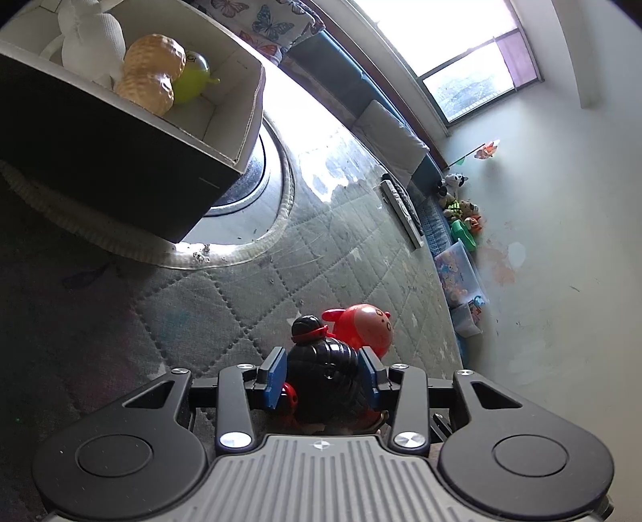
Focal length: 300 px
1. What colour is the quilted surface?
The quilted surface is grey.
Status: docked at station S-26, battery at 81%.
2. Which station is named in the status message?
The station is S-26.
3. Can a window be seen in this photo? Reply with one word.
Yes
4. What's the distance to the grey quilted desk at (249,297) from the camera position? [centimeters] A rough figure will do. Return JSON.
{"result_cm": 20}
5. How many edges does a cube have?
Twelve edges
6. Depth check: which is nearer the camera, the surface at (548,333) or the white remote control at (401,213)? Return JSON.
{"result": "white remote control at (401,213)"}
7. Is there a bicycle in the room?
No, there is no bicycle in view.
